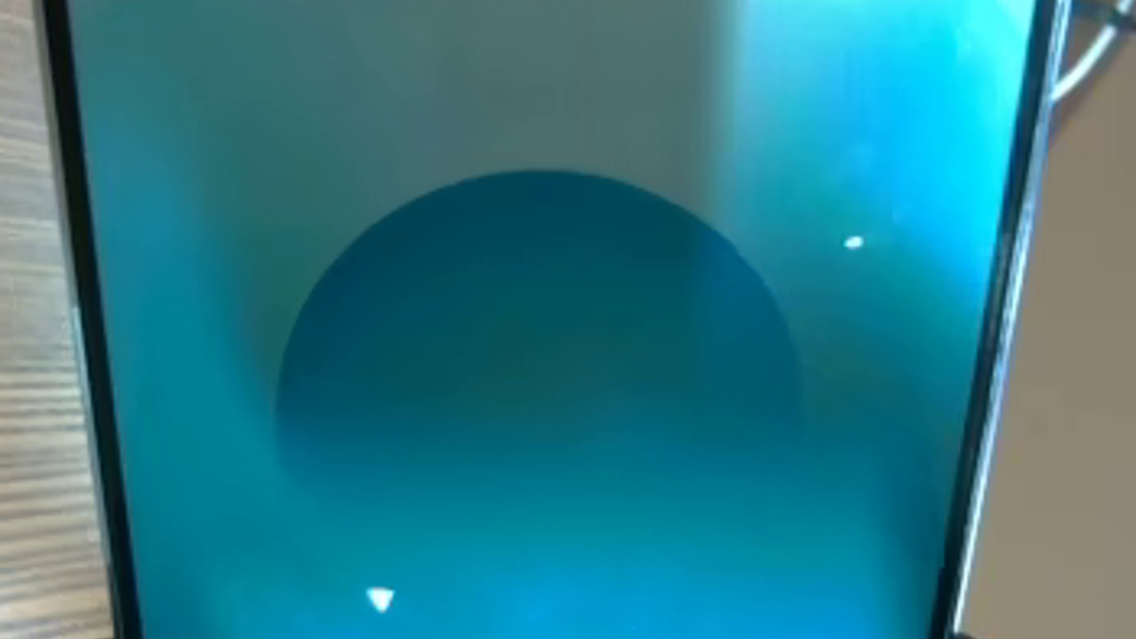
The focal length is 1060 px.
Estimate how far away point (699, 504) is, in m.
0.083
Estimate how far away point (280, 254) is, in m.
0.076
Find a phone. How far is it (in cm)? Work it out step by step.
Position in the image: (553, 50)
Opposite edges: (82, 332), (1007, 332)
Apparent span = 1007 - 82 = 925 px
Actual span ≈ 6.9 cm
Depth = focal length × actual span / apparent span = 1060 × 6.9 / 925 = 7.9 cm
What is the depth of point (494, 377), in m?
0.079
